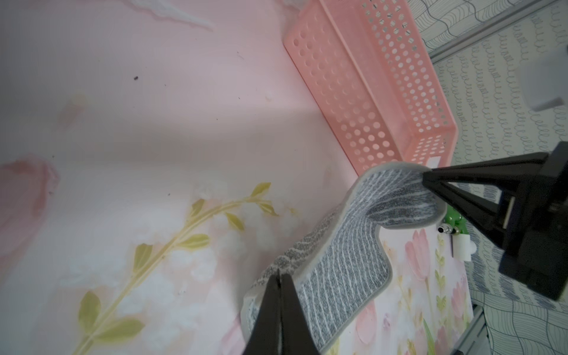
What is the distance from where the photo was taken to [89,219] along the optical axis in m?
0.158

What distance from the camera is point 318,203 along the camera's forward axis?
288 millimetres

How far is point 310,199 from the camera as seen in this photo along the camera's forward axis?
28.2cm

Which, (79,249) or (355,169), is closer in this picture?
(79,249)

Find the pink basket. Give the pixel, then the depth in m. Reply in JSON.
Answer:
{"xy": [343, 101], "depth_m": 0.282}

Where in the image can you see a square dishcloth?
(337,270)

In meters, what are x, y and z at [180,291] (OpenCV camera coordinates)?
(-0.092, 0.102, 0.183)

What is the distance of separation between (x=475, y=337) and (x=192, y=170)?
788 mm

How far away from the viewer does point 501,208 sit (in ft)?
0.571

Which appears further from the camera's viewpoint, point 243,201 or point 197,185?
point 243,201

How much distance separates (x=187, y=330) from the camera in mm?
182

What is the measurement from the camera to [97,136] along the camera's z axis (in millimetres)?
167

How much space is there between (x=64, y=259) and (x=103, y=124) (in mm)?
102

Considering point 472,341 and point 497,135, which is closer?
point 472,341

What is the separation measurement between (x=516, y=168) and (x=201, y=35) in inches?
12.44

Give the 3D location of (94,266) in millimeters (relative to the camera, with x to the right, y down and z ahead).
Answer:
(-145, 68, 155)

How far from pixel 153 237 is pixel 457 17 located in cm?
79.4

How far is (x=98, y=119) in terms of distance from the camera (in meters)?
0.169

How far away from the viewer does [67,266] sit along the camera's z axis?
148 millimetres
